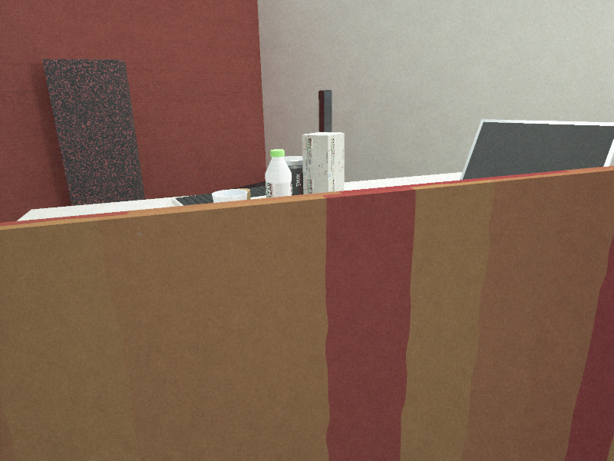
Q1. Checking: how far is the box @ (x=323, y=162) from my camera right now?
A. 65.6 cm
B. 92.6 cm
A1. B. 92.6 cm

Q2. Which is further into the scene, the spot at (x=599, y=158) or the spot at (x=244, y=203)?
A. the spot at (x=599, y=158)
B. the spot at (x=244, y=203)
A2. A. the spot at (x=599, y=158)

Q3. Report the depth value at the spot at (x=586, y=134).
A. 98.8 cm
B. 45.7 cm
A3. A. 98.8 cm

